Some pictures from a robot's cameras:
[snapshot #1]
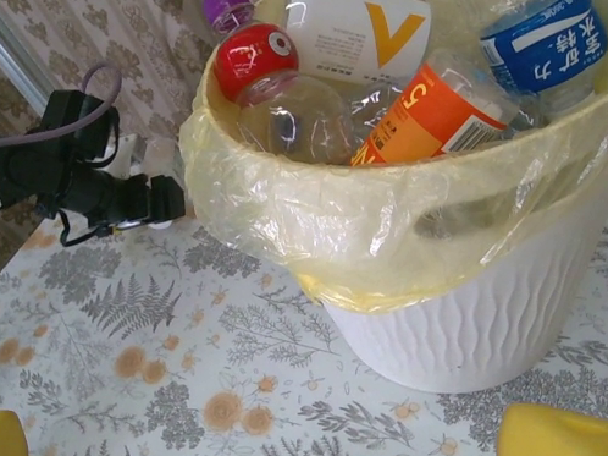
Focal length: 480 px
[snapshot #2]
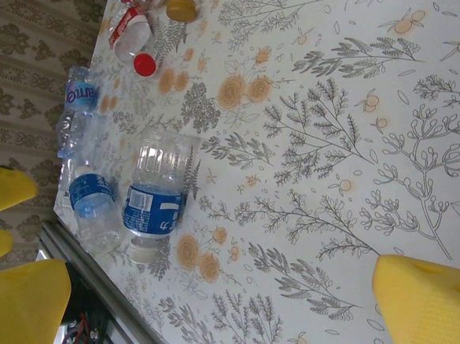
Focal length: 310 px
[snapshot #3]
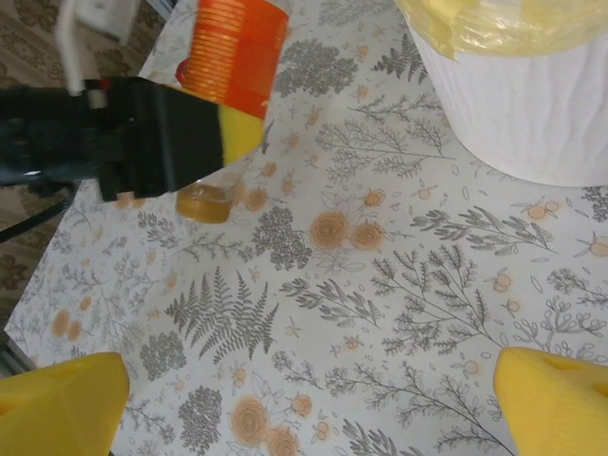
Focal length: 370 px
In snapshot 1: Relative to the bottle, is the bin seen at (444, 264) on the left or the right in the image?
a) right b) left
a)
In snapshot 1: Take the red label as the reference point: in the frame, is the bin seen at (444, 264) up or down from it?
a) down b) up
a)
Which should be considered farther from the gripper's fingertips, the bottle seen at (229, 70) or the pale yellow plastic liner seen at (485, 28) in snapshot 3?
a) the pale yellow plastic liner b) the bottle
b)
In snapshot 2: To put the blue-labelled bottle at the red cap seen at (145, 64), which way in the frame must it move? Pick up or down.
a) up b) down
a)
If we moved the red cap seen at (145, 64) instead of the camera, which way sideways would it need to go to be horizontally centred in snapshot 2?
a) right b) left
a)
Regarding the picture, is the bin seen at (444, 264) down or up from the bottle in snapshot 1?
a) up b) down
b)
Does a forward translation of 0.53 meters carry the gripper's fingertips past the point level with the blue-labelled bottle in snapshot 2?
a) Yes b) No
a)
